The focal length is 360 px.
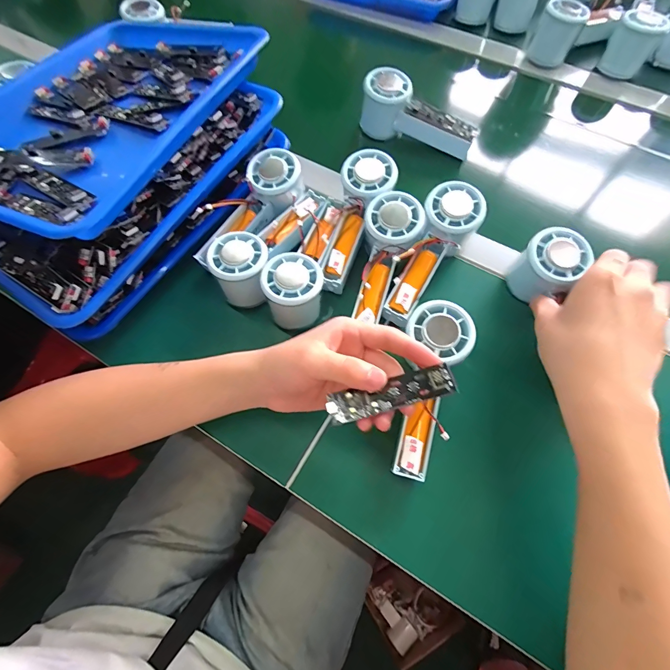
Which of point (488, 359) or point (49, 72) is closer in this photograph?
point (488, 359)

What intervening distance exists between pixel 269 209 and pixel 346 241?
93 mm

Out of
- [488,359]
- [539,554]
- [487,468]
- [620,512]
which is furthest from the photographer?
[488,359]

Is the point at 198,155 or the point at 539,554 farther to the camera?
the point at 198,155

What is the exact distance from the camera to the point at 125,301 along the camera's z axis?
366 mm

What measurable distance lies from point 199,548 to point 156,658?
0.388 feet

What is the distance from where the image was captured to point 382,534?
31.0cm

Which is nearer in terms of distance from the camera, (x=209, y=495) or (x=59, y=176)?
(x=59, y=176)

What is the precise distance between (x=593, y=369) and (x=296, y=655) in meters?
0.426

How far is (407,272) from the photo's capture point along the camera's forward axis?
0.370 m

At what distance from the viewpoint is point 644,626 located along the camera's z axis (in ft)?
0.663

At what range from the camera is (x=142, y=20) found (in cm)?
49.4

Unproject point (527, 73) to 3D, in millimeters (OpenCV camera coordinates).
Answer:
(291, -397, 544)

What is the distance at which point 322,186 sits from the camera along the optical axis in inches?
22.41

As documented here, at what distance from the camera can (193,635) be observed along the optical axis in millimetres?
381

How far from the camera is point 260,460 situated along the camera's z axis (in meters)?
0.334

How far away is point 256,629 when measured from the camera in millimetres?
413

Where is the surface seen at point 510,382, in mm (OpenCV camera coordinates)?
(177, 48, 364)

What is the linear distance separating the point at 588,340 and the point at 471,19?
0.569 meters

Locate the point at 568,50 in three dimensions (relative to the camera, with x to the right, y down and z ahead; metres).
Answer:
(0.323, -0.395, 0.498)

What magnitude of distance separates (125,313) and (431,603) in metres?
0.943

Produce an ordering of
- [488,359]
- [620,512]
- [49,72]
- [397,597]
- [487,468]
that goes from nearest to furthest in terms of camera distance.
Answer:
[620,512]
[487,468]
[488,359]
[49,72]
[397,597]

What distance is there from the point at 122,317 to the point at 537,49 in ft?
2.145
